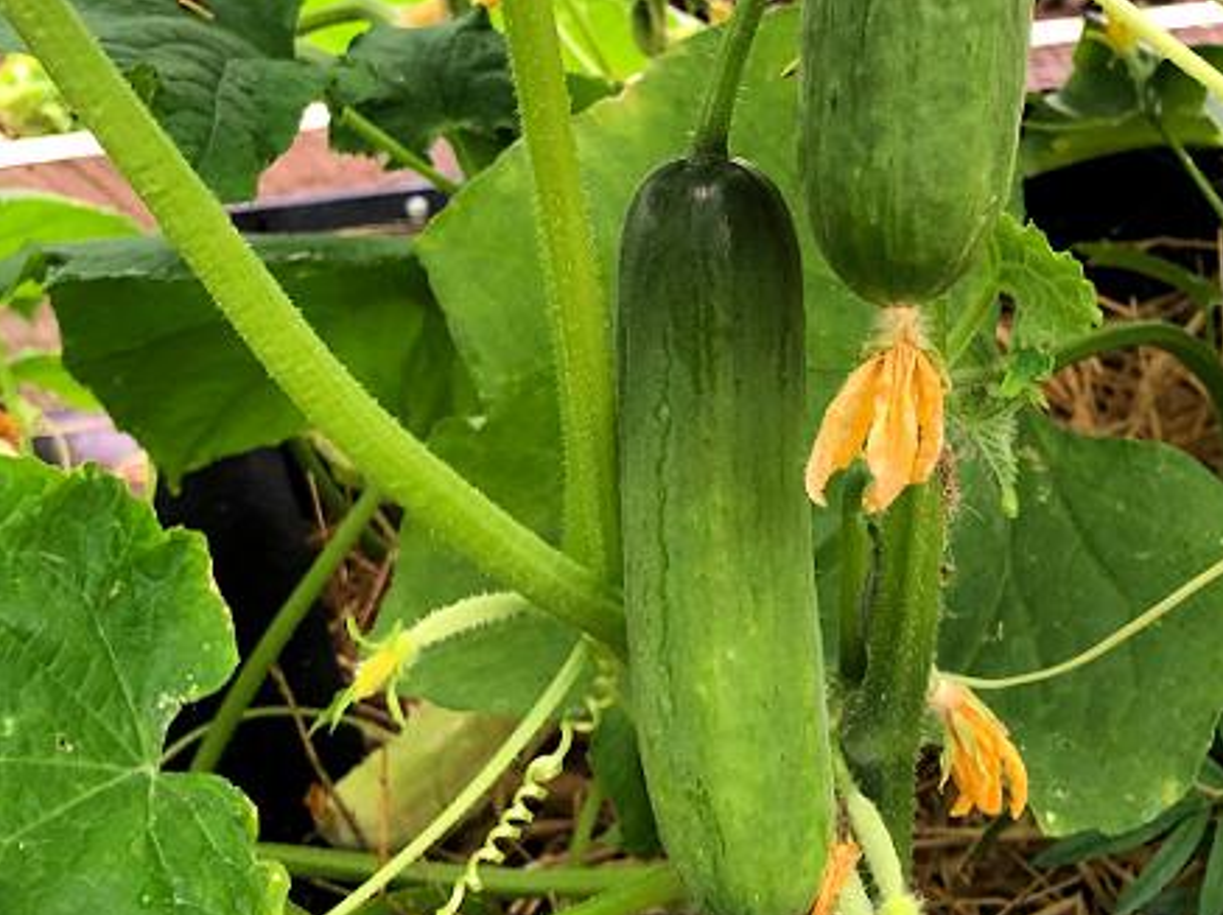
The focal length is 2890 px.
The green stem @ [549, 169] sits 19 in from the camera.
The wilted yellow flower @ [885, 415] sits 18 in from the camera.
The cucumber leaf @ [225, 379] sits 28 in from the camera.
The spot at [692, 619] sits 19 in from the camera.
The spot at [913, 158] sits 17 in from the camera.
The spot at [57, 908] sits 19 in from the camera.
